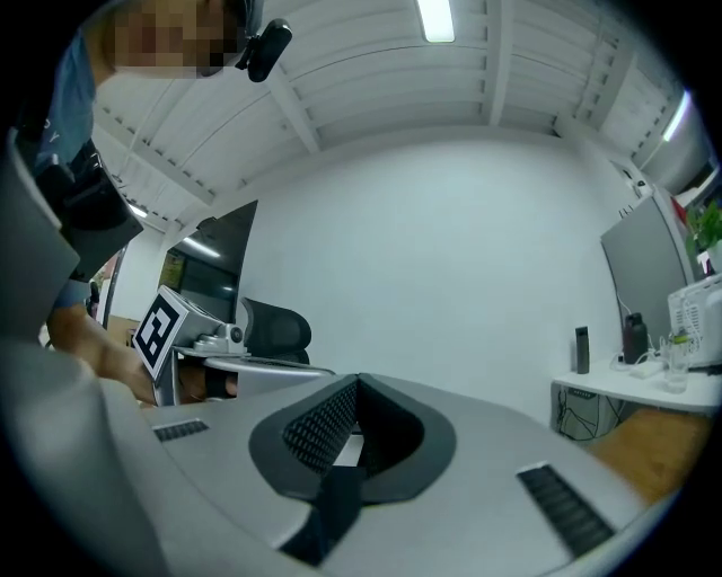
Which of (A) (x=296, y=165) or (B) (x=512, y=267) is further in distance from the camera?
(A) (x=296, y=165)

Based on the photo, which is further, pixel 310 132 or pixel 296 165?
pixel 296 165

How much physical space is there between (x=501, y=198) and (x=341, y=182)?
1.082m

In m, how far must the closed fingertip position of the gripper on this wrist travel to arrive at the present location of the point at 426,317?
0.718

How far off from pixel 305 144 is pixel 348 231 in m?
1.086

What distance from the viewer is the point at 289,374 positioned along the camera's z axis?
0.117 metres

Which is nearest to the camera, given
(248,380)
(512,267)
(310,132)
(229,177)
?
(248,380)

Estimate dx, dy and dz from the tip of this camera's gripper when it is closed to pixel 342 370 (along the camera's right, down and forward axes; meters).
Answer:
(-0.078, 0.364, 0.685)

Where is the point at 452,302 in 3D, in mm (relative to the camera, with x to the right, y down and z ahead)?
(432, 74, 725)

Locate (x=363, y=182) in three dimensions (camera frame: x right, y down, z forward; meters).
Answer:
(0.031, -0.736, 1.082)

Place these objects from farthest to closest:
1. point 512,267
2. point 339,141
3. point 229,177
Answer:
point 229,177 > point 339,141 > point 512,267

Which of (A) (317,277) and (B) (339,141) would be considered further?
(B) (339,141)

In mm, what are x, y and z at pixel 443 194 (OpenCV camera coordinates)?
(505, -553, 882)

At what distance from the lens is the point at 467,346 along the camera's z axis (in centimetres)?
65.6

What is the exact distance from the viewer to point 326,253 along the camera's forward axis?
100.6cm

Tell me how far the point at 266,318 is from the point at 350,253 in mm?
599

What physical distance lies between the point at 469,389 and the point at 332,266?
933mm

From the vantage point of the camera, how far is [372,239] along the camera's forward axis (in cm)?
93.7

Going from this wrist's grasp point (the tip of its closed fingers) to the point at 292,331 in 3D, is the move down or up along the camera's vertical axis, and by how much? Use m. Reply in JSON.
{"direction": "down", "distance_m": 0.112}

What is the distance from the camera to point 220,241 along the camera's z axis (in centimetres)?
75.0

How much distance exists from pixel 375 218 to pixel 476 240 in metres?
0.580

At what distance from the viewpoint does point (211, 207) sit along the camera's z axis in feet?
6.055

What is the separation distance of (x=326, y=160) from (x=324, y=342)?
1486 mm

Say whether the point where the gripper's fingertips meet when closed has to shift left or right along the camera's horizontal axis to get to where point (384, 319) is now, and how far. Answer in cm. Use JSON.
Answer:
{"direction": "right", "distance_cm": 12.5}

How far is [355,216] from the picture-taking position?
1015mm

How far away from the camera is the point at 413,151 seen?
1.044 meters

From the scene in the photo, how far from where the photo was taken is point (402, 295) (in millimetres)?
805
